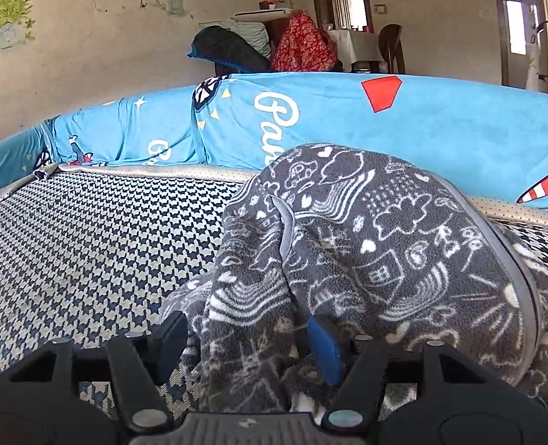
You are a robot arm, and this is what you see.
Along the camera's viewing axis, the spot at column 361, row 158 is 9.9 in out.
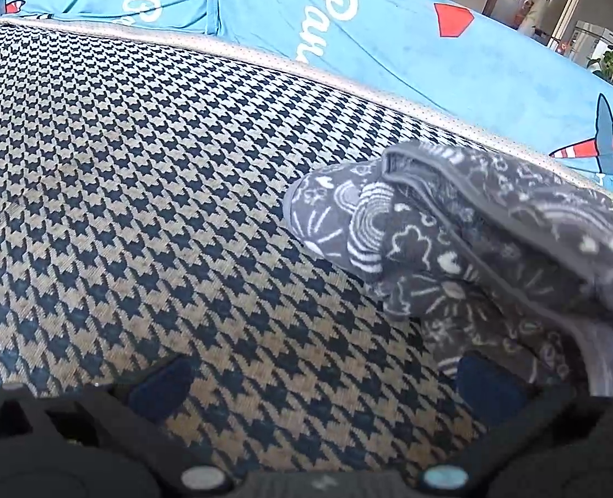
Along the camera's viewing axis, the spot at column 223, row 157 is 14.0 in out.
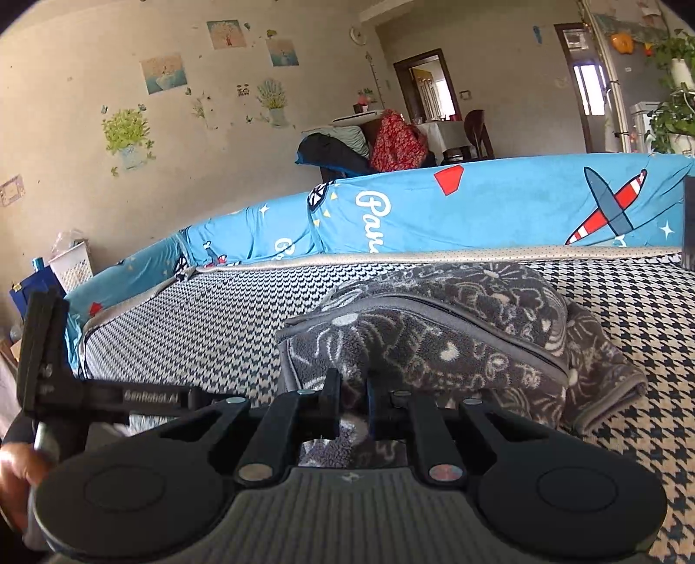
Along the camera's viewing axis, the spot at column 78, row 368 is 30.4 in out.
